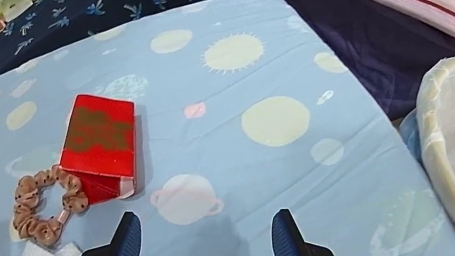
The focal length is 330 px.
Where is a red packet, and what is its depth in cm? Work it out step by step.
Position in the image: (99, 152)
Endpoints: (62, 149), (135, 149)
Apparent size = 135 − 62 = 73 px
Actual size ≈ 5.5 cm
Distance = focal length × actual size / apparent size = 330 × 5.5 / 73 = 24.9 cm
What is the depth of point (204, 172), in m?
0.242
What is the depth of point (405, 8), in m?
0.321
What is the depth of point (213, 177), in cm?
23.7
